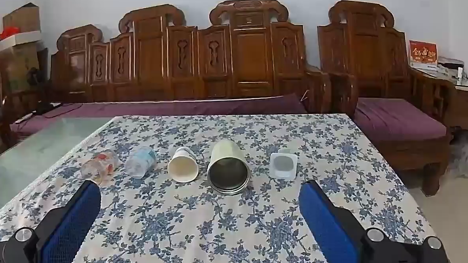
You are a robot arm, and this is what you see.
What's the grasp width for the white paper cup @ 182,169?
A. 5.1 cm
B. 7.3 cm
B. 7.3 cm
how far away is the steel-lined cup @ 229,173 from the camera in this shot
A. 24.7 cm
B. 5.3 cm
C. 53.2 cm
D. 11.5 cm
C. 53.2 cm
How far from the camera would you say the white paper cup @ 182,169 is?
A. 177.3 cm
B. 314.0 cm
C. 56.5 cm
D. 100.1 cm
C. 56.5 cm
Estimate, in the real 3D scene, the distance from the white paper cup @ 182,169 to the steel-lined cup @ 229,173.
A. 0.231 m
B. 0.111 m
B. 0.111 m
